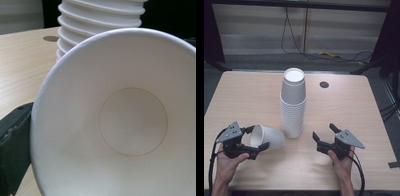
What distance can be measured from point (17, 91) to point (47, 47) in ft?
0.650

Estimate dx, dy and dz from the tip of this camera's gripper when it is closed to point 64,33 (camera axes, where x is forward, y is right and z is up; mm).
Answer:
(67, -46, 73)

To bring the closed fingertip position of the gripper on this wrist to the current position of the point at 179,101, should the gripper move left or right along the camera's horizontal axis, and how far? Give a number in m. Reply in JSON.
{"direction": "right", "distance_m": 0.027}

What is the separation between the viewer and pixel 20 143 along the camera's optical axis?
7.1 centimetres

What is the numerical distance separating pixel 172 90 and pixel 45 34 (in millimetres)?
509

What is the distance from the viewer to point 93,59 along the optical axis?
0.264ft

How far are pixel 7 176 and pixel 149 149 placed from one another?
70mm

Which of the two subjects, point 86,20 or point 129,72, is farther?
point 86,20

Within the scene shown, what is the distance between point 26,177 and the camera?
6.93 inches

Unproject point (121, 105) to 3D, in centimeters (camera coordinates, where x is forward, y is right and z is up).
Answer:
(9.9, 1.3, -0.4)

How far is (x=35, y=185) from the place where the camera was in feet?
0.561

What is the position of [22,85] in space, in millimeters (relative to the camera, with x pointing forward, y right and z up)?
(300, -127, 21)

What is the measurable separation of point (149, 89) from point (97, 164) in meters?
0.048

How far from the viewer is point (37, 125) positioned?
3.06 inches

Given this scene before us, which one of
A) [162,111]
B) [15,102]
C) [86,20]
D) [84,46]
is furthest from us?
[15,102]

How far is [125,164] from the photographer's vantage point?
0.096 metres

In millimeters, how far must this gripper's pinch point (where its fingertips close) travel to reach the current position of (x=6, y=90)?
233

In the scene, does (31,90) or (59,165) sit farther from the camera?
(31,90)

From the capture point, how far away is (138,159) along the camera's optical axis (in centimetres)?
9.7

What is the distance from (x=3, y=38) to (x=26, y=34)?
66mm

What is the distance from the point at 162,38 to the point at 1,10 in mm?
1716

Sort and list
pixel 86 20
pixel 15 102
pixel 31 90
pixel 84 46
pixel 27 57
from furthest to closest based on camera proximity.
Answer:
pixel 27 57 → pixel 31 90 → pixel 15 102 → pixel 86 20 → pixel 84 46

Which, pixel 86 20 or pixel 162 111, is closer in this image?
pixel 162 111

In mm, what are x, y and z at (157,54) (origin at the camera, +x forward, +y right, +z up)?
(76, 26, 19)

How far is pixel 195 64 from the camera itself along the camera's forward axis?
69 millimetres

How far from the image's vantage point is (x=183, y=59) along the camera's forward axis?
0.071m

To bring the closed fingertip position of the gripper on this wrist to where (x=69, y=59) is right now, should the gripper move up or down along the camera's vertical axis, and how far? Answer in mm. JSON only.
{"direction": "up", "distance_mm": 24}
